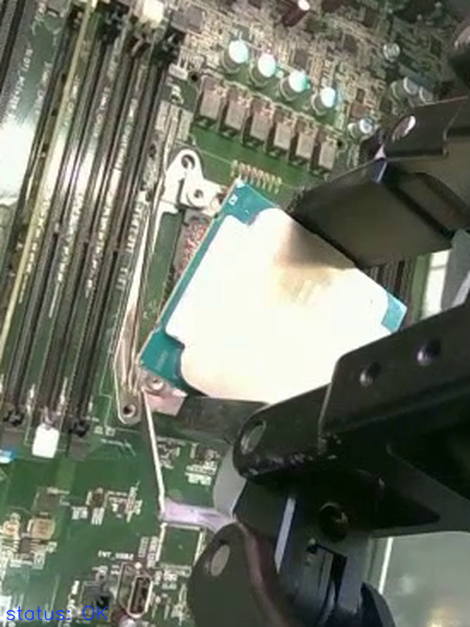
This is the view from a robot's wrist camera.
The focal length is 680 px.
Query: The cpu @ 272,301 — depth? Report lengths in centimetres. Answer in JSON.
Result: {"result_cm": 14.3}
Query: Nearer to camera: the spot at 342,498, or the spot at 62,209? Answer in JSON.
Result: {"result": "spot at 342,498"}
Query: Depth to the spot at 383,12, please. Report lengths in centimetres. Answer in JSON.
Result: {"result_cm": 30.3}
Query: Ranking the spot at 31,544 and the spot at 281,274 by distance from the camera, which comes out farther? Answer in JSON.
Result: {"result": "spot at 31,544"}
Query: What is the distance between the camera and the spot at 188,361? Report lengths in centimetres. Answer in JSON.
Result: {"result_cm": 13.5}
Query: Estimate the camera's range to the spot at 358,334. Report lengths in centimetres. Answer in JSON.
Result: {"result_cm": 15.0}
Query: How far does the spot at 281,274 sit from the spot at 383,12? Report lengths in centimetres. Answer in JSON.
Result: {"result_cm": 20.9}
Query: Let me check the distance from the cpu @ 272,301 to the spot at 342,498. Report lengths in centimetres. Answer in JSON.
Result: {"result_cm": 5.0}
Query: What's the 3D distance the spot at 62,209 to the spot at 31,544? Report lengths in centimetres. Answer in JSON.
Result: {"result_cm": 11.4}
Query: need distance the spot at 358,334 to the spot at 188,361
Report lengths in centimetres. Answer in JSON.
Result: {"result_cm": 4.0}
